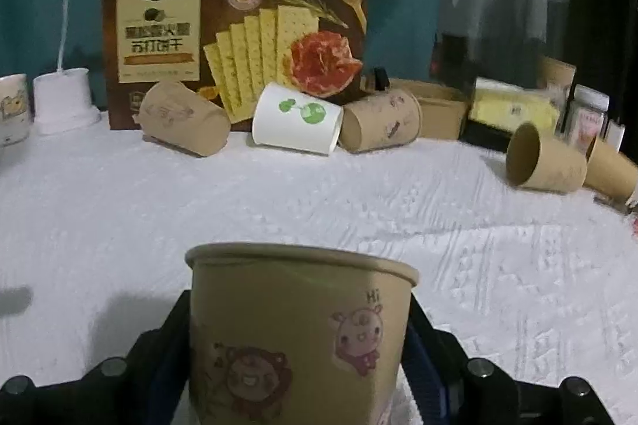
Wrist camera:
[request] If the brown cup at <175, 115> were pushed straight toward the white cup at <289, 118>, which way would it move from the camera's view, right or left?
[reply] Right.
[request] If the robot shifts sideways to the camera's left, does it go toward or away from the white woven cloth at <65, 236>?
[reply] Toward.
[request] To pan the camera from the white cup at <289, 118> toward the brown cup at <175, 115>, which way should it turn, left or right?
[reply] Left.
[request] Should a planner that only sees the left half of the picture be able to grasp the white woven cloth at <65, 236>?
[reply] Yes.
